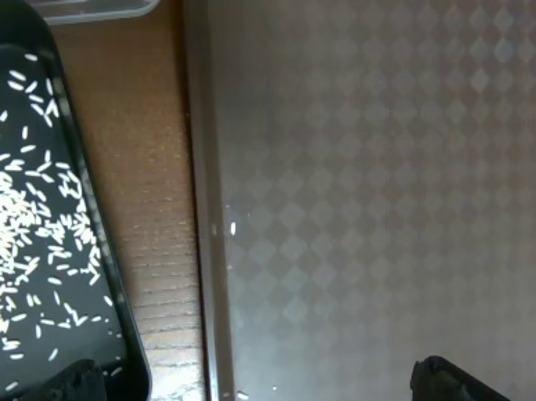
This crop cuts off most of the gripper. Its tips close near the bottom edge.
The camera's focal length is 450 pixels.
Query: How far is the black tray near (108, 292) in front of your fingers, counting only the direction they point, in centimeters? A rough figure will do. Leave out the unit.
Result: 11
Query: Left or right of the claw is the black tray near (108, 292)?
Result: left
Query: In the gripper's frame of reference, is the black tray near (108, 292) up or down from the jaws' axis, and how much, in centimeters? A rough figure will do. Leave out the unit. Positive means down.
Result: 6
